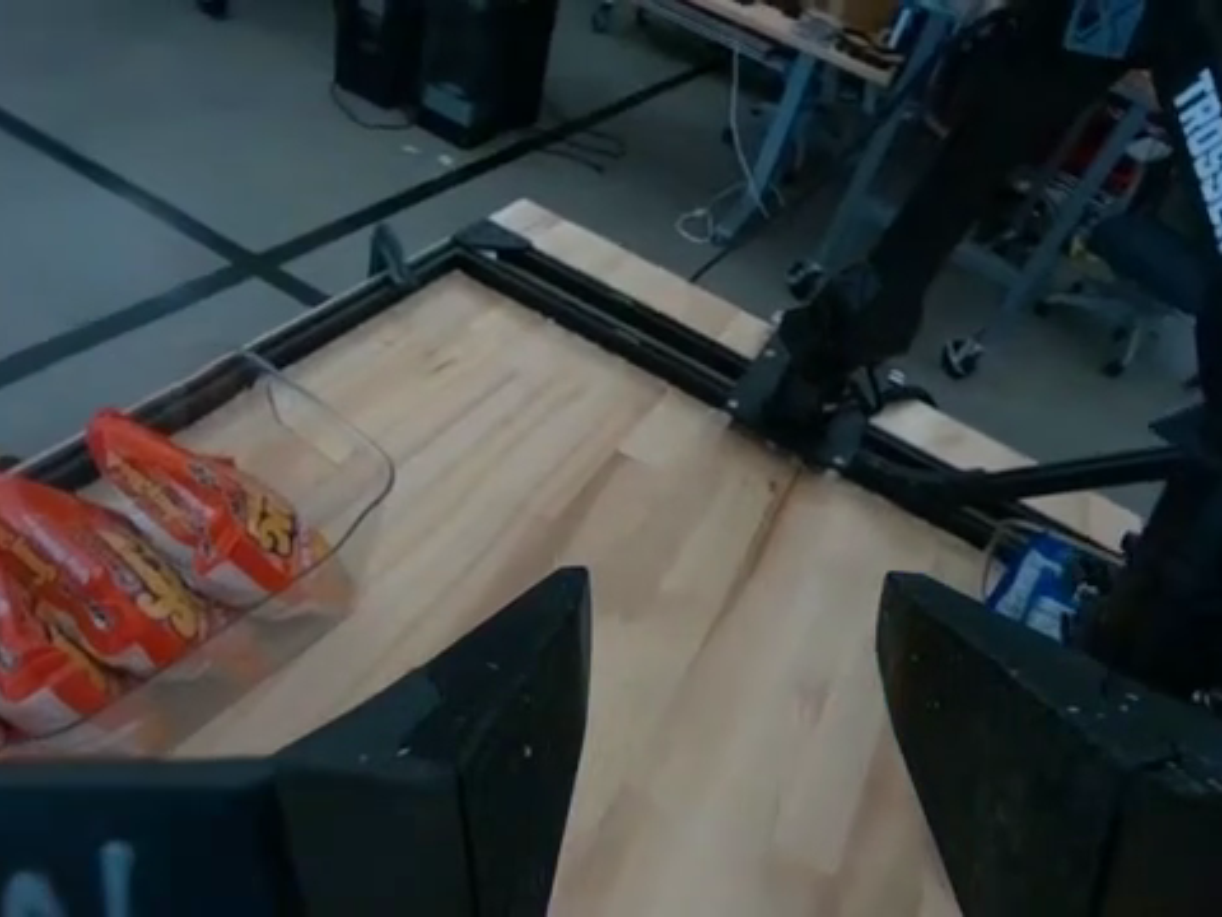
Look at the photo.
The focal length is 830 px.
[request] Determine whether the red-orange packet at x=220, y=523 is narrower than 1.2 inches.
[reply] no
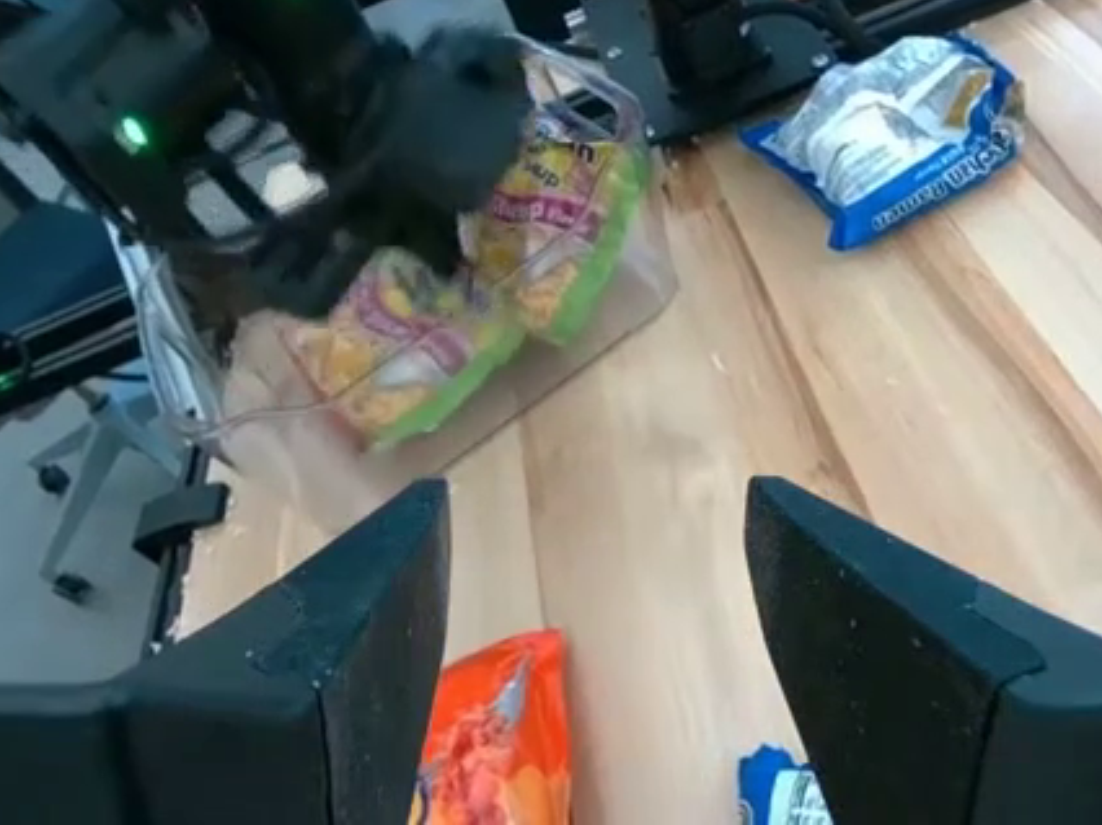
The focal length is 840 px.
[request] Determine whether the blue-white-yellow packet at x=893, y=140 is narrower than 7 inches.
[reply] yes
